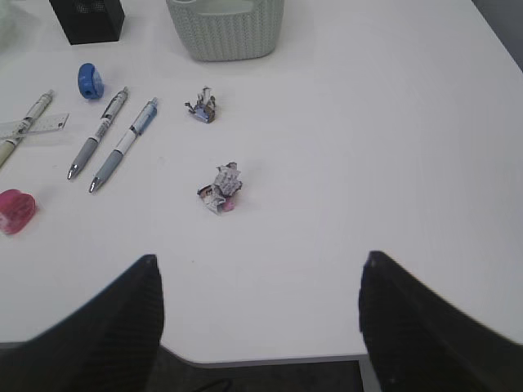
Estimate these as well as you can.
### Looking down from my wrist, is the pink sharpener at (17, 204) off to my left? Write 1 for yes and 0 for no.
1

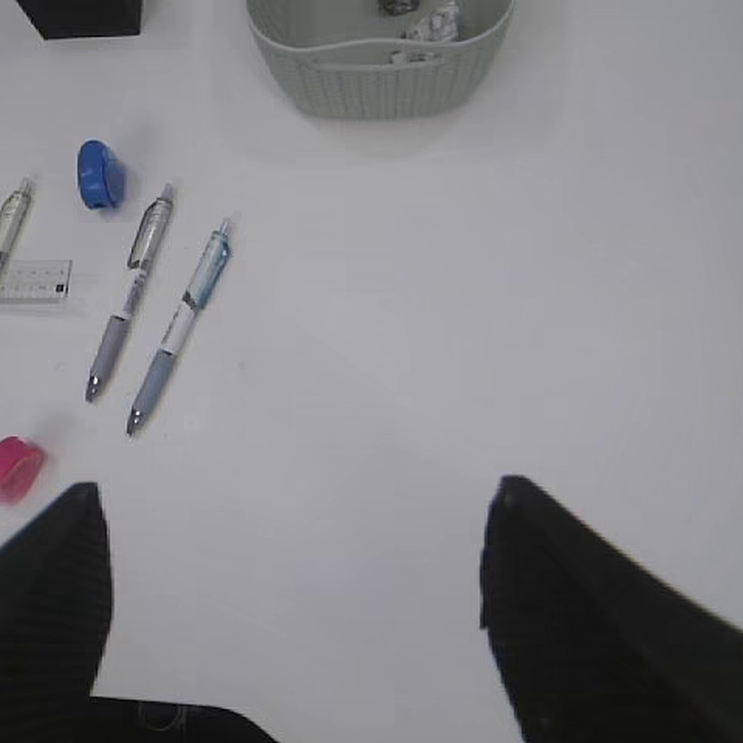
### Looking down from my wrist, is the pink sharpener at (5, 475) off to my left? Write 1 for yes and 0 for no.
1

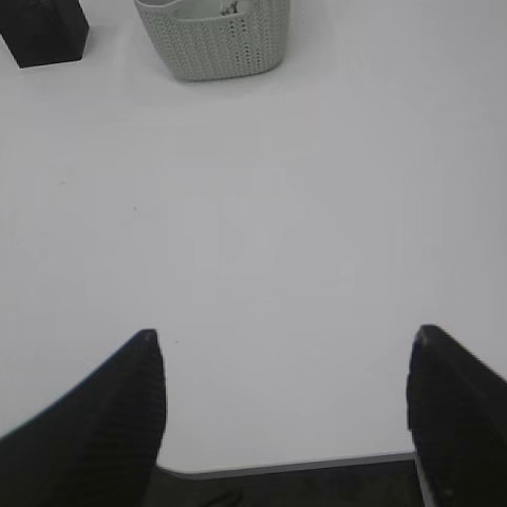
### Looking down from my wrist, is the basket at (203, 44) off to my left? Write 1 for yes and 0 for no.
1

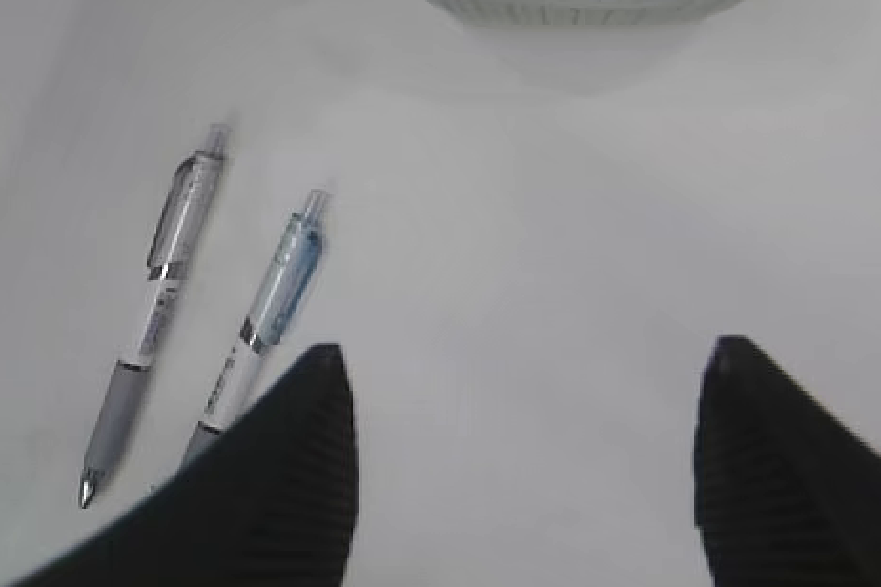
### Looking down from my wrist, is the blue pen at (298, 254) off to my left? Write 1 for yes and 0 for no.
1

